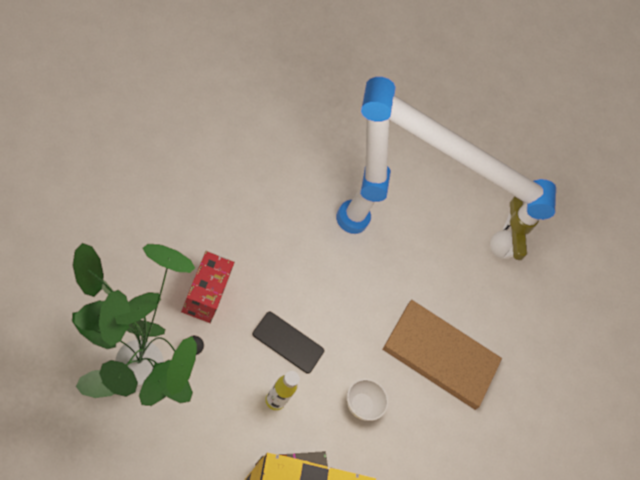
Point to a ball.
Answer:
[501, 243]

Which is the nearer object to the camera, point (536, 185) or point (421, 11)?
point (536, 185)

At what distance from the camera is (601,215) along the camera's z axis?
98.32 inches

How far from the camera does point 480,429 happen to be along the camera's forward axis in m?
2.092

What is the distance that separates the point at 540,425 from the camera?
2.141m

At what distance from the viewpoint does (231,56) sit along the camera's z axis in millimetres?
2394

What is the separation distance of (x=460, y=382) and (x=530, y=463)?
0.771 ft

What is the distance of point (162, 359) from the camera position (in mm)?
1867

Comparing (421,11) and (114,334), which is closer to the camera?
(114,334)

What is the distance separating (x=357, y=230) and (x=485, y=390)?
47.3 cm

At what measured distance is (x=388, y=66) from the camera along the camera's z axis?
8.310 feet

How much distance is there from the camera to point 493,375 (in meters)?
2.138

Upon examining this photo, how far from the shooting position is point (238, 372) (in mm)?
1992

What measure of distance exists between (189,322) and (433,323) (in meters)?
0.560

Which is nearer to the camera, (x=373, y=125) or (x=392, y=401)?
(x=373, y=125)

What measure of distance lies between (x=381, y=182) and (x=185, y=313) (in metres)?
0.516

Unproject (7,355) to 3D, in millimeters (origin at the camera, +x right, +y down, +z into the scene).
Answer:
(-623, 230, 1869)

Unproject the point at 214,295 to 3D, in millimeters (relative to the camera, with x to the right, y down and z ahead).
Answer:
(-222, 117, 1975)
